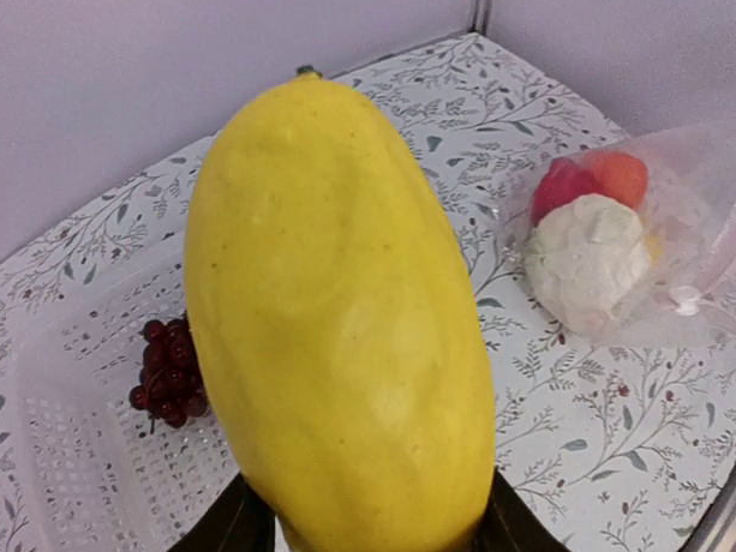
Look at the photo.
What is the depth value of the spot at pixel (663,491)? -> 10.5 in
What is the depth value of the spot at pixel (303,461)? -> 2.4 in
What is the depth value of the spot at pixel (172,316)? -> 14.6 in
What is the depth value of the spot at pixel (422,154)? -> 18.4 in
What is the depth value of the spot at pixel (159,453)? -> 11.8 in
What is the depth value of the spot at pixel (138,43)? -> 14.3 in
